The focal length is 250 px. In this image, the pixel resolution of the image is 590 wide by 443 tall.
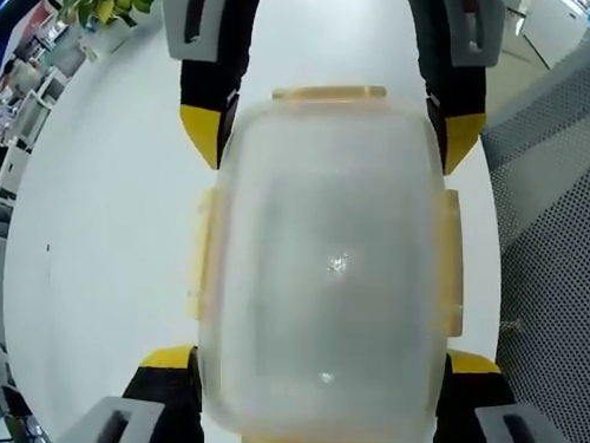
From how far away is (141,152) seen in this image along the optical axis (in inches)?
9.77

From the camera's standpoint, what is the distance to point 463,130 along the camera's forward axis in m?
0.083

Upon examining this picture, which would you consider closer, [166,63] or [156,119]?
[156,119]

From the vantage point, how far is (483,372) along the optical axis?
0.193 ft

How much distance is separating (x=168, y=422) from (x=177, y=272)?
6.17 inches

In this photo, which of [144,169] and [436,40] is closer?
[436,40]

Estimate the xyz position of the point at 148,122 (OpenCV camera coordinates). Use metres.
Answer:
(-0.192, -0.128, 0.264)

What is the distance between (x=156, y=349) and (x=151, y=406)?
0.159 m

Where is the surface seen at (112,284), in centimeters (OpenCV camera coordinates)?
(-19.6, 6.1, 20.7)

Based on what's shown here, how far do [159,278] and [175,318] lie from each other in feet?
0.125

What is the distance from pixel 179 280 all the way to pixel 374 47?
1.006 feet

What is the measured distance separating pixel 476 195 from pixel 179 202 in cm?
25.1

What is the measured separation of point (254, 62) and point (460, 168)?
0.813ft

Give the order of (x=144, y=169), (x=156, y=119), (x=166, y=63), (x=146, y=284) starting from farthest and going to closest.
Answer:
(x=166, y=63), (x=156, y=119), (x=144, y=169), (x=146, y=284)

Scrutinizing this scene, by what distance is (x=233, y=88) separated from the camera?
0.294 feet

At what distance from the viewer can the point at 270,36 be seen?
0.870 feet

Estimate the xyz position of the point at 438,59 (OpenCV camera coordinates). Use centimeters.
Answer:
(4.9, -5.9, 6.4)

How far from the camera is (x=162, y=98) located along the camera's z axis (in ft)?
0.895

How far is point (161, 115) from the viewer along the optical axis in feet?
0.853

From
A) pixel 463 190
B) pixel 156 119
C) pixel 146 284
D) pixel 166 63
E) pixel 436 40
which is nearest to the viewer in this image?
pixel 436 40

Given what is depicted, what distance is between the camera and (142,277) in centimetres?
19.9

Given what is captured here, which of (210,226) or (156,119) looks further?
(156,119)

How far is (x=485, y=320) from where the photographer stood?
130 mm
